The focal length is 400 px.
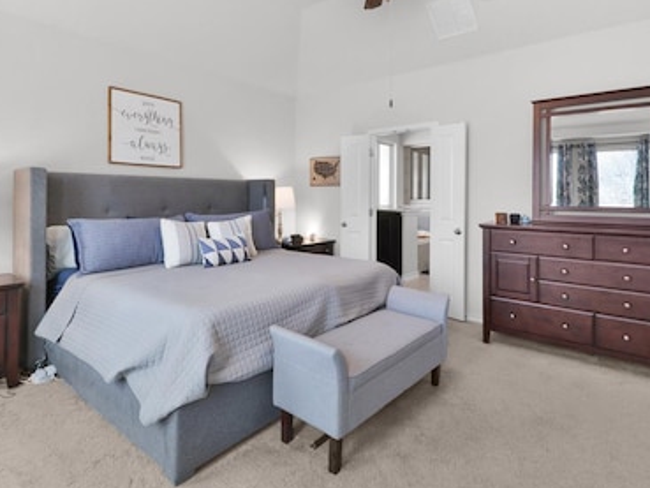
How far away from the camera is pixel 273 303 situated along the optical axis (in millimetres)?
2171

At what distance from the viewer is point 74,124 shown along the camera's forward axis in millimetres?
3288

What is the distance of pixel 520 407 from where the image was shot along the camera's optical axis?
2.53 metres

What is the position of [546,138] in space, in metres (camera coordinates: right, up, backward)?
(1.96, 0.95, -3.47)

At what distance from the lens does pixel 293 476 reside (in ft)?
6.35

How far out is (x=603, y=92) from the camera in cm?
318

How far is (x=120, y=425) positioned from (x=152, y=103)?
9.25 ft

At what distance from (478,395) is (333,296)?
112 centimetres

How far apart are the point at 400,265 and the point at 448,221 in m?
2.12

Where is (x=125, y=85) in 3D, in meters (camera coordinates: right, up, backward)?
(-1.82, 1.47, -3.55)

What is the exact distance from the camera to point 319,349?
6.06 ft

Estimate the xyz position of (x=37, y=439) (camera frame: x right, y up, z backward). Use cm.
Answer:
(-146, -97, -219)

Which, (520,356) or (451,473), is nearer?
(451,473)

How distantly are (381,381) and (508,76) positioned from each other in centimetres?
312

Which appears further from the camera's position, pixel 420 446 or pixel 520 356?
pixel 520 356

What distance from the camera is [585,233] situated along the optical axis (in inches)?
119

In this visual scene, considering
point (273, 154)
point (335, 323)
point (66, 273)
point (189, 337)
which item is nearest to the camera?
point (189, 337)

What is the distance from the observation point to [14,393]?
264 cm

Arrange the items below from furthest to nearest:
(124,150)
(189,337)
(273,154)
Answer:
(273,154) > (124,150) > (189,337)

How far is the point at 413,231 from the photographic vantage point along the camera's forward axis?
6338 mm

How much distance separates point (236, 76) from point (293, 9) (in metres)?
0.96

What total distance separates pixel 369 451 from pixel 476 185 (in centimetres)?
278

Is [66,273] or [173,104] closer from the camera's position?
[66,273]
